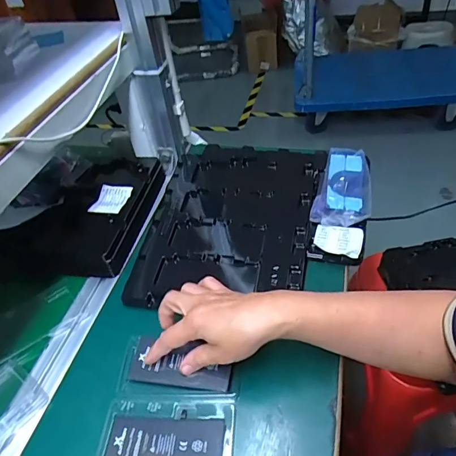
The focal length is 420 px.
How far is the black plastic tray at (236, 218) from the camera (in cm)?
60.5
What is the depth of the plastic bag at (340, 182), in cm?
59.2
